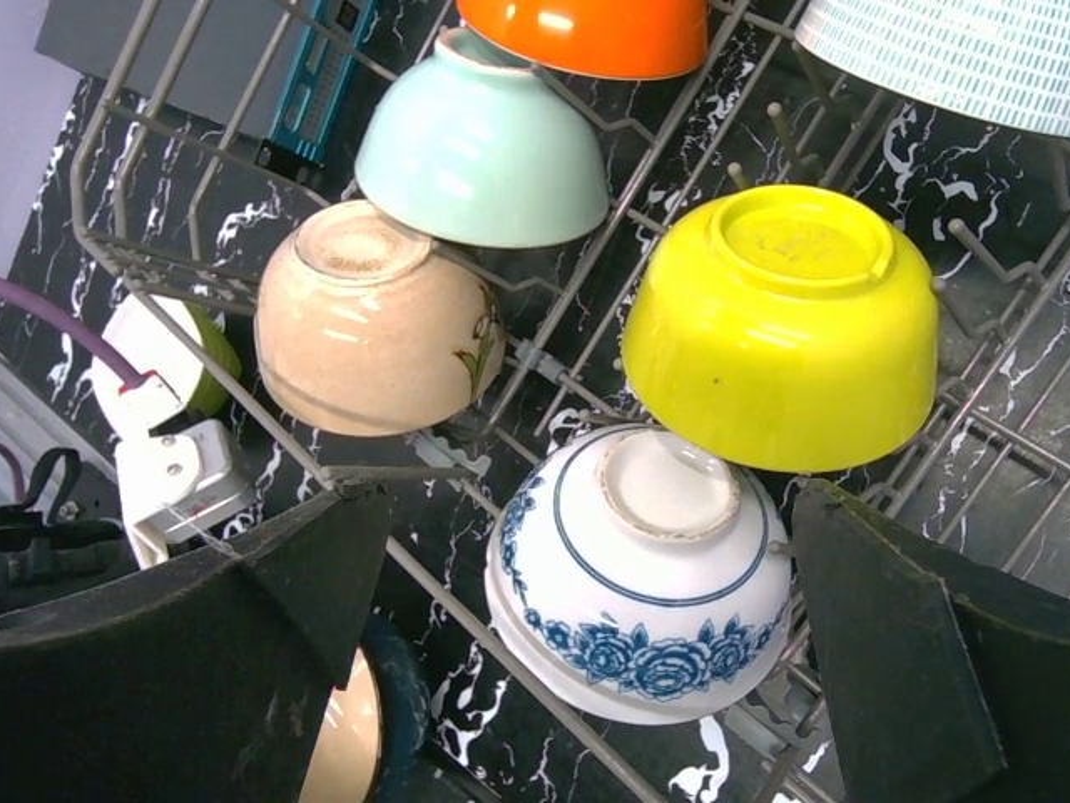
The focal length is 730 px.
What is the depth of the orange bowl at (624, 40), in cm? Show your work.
Actual size ≈ 9.6 cm
Edge pixels: (490, 40), (706, 40)
Apparent size = 706 − 490 = 216 px
Distance from the camera = focal length × actual size ÷ apparent size = 730 × 9.6 ÷ 216 = 32.4 cm
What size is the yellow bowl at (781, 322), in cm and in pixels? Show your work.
Actual size ≈ 10.0 cm
Edge pixels: (628, 322), (937, 335)
Apparent size = √((937 − 628)² + (335 − 322)²) = 309 px
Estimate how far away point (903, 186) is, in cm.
34.8
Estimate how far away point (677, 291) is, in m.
0.231
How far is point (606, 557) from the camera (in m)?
0.229
